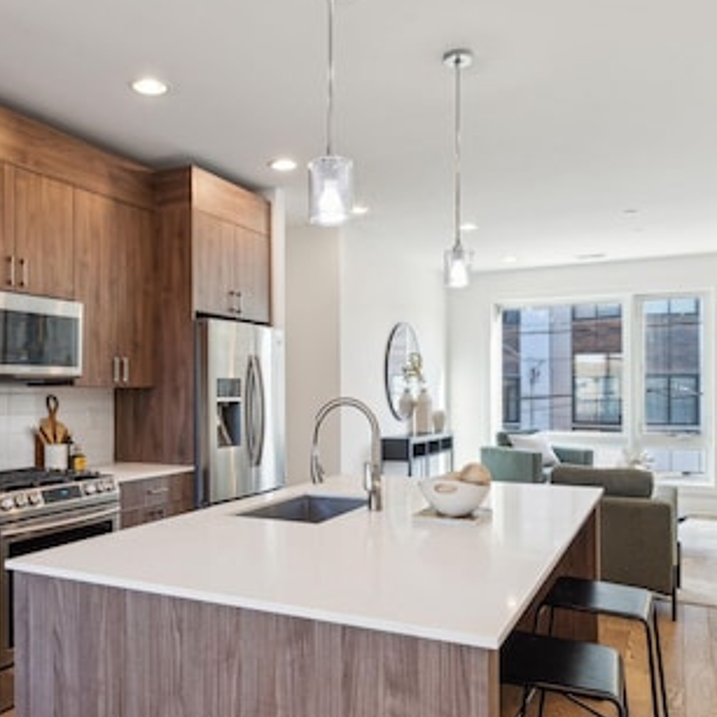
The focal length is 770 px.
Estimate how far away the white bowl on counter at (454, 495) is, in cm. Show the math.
Edges: (419, 488), (488, 494)
Physical size ≈ 22.1 cm
Apparent size = √((488 - 419)² + (494 - 488)²) = 69 px
Depth = focal length · physical size / apparent size = 770 · 22.1 / 69 = 246.6 cm
